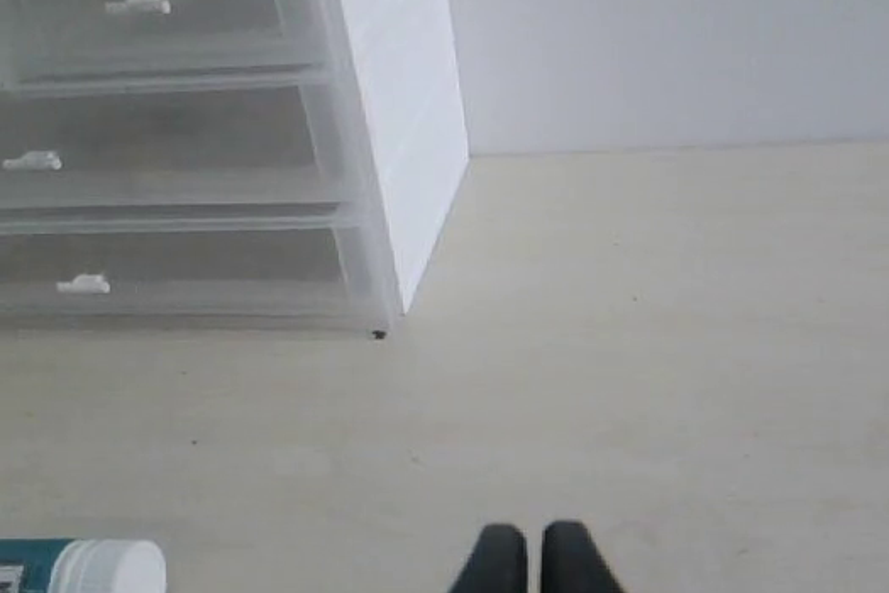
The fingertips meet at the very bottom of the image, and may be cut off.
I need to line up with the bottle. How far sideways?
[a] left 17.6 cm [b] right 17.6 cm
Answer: a
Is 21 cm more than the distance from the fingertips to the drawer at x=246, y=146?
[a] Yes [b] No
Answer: b
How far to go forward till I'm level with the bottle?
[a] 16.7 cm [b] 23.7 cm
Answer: a
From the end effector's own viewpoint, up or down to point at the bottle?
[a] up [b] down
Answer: b
